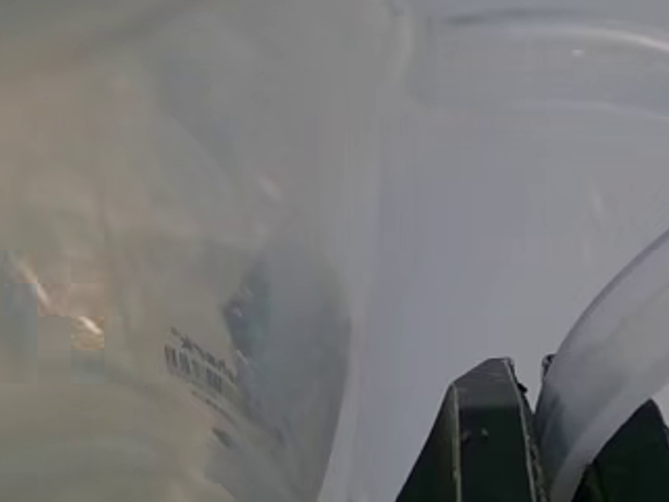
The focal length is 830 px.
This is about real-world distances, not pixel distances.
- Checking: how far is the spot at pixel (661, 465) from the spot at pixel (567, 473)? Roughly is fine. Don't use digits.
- Eight millimetres.
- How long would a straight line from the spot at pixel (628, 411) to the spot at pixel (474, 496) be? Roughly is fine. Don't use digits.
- Seventeen millimetres.
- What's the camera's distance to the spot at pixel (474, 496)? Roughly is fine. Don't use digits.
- Sixty-six millimetres.
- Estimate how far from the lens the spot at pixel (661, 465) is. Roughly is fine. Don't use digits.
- Sixty-seven millimetres.
